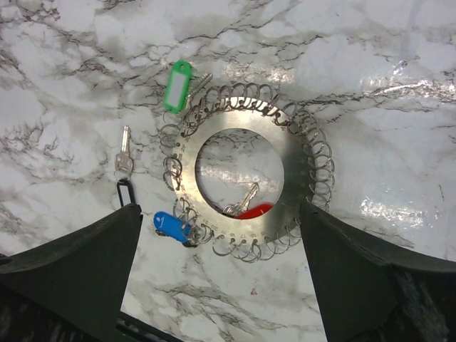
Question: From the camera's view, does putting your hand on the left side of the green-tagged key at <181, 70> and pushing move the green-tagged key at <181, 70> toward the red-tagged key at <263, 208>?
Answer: yes

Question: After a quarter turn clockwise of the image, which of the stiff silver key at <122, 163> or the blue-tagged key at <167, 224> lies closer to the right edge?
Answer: the stiff silver key

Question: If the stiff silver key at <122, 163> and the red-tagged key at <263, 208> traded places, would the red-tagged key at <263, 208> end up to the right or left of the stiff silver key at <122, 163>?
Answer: left

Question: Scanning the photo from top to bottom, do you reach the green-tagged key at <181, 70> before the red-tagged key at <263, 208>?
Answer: yes

